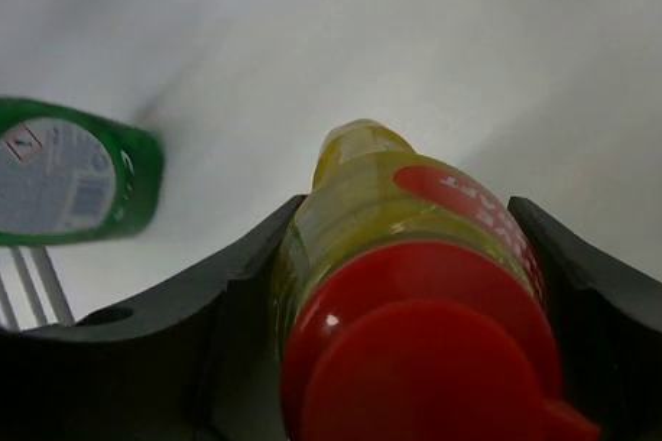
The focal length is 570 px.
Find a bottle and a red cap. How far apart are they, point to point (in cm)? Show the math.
Bottle: pixel (44, 174), depth ≈ 33.7 cm
Red cap: pixel (419, 383), depth ≈ 6.8 cm
Gap in the image plane ≈ 22.5 cm
Depth gap = 33.7 - 6.8 = 26.9 cm
Straight-line distance = sqrt(gap in the image plane^2 + depth gap^2) = sqrt(22.5^2 + 26.9^2) = 35.1 cm
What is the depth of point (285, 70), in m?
0.395
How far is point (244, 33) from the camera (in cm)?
41.3
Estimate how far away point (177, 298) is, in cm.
8.6
